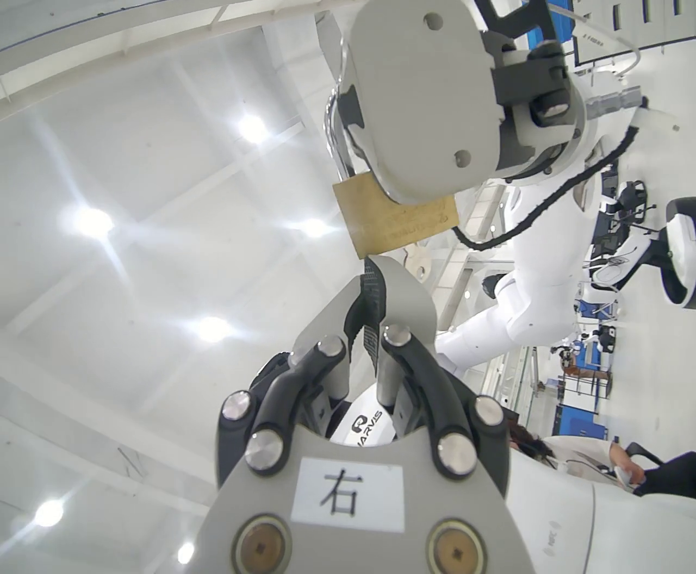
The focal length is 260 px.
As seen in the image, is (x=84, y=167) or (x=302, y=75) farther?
(x=302, y=75)

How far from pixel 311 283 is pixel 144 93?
4.547 meters

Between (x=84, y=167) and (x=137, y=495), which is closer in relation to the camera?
(x=84, y=167)

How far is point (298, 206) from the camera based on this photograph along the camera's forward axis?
5727mm

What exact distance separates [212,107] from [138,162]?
1.583m

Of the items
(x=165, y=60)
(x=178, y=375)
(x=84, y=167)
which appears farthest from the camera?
(x=178, y=375)

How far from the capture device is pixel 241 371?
17.623 ft

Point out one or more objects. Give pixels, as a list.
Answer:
- key (417, 264)

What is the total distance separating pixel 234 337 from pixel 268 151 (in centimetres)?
383.5

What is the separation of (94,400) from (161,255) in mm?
2668

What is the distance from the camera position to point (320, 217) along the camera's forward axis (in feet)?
20.006

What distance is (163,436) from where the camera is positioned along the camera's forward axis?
4.555 metres

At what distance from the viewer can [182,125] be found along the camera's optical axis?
421.5 centimetres

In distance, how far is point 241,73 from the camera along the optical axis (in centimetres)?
466.3

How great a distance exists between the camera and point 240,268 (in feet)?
16.825

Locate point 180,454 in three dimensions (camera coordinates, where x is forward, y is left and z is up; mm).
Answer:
(4753, 3583, -3729)

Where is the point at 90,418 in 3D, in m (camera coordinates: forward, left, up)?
(3.778, 4.484, -2.520)

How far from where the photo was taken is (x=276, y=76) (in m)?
5.063
